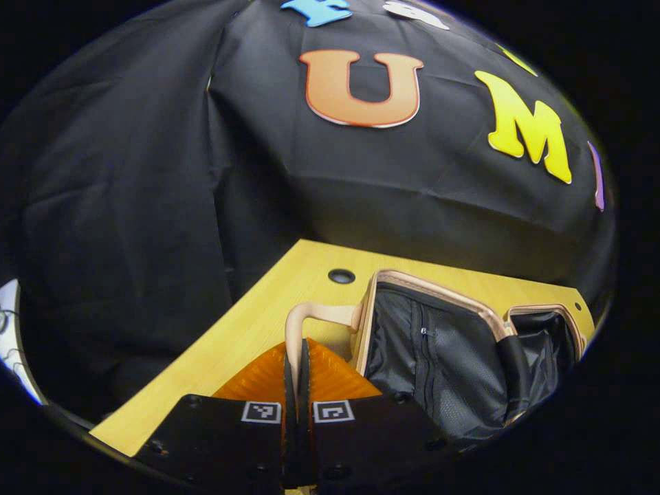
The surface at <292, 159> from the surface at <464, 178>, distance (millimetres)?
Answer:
404 mm or so.
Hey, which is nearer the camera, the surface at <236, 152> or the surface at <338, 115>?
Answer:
The surface at <338, 115> is closer to the camera.
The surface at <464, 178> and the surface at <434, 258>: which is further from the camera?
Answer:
It's the surface at <434, 258>.
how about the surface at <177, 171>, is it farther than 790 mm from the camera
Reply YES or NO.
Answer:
NO
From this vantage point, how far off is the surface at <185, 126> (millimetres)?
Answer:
The depth is 374 mm.
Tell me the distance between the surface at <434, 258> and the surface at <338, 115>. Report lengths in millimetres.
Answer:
Around 448 mm, point to point.
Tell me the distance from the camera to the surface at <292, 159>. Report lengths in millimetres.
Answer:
471 mm, roughly.
